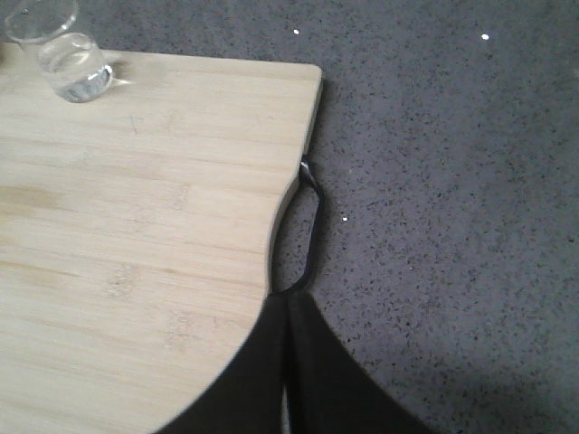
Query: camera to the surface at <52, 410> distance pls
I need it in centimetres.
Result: It's 22.1 centimetres away.
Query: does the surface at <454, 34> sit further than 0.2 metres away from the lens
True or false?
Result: True.
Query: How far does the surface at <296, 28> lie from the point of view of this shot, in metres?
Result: The surface at <296, 28> sits about 0.384 metres away.
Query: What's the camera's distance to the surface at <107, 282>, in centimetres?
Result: I'd say 25.5 centimetres.
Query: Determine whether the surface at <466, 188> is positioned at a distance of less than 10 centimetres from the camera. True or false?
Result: False.
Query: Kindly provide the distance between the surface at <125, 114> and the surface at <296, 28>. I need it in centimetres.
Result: Estimated: 16.3 centimetres.
